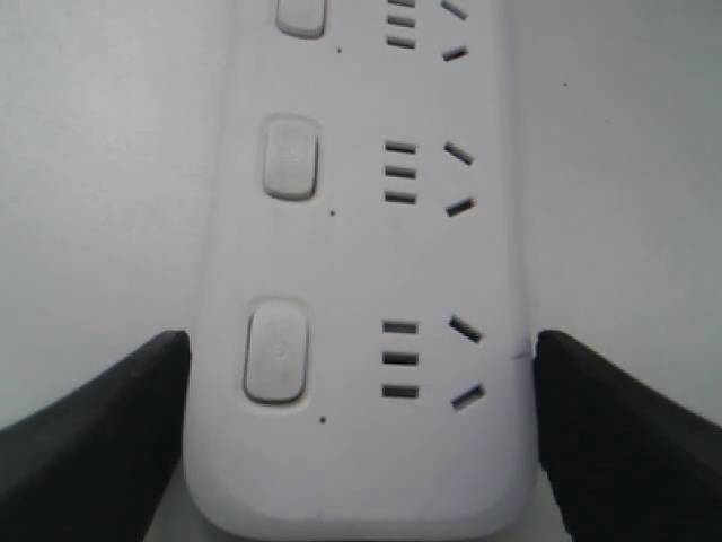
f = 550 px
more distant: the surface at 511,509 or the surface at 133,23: surface at 133,23
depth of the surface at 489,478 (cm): 10.8
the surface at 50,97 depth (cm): 13.9
